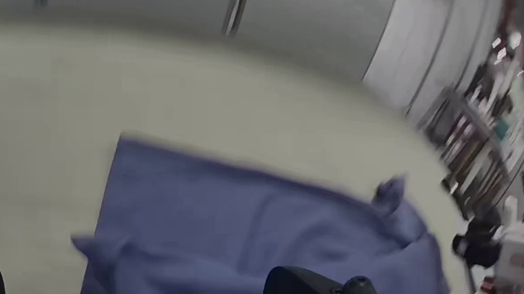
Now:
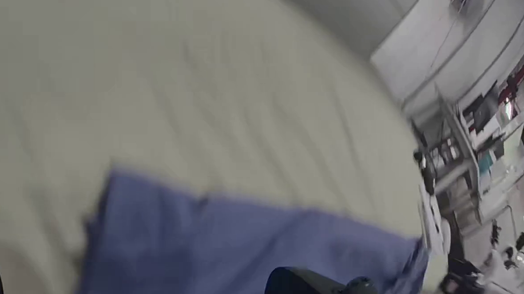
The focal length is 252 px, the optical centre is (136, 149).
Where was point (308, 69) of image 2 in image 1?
[323, 159]
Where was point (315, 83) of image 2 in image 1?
[336, 178]
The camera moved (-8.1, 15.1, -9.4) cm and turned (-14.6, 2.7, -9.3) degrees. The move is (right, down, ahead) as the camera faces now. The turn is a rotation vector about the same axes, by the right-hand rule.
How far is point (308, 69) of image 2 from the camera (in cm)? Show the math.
Match in image 1: (323, 159)
Lens distortion: too large to triangulate
Depth ~ 45.6 cm
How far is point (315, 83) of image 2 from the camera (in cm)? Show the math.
Match in image 1: (336, 178)
Lens distortion: too large to triangulate
Depth ~ 43.4 cm
